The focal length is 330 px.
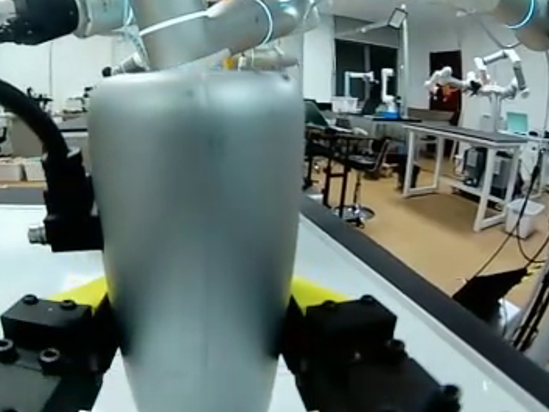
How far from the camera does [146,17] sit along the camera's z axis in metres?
0.347

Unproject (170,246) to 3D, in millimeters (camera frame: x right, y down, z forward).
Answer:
(-22, 9, 68)

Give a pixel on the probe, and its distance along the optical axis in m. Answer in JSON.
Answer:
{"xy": [196, 280], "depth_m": 0.071}

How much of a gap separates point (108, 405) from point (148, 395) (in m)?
0.121

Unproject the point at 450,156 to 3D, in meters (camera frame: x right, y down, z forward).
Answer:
(3.326, -0.781, 5.470)

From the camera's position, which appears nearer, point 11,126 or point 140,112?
point 140,112

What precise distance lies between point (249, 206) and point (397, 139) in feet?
15.343

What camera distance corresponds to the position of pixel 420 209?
300.7 cm

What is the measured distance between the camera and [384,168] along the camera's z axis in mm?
4225

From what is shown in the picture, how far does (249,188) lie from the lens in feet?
0.225

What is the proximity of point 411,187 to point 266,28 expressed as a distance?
10.859ft

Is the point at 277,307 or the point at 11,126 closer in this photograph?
the point at 277,307

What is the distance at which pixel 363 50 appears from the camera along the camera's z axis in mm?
5441

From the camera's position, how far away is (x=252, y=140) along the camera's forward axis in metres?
0.065

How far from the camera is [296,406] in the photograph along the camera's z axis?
191 millimetres

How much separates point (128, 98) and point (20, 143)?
4310 millimetres

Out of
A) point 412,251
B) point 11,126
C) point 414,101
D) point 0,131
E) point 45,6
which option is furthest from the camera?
point 414,101

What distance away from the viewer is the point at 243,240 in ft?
0.237
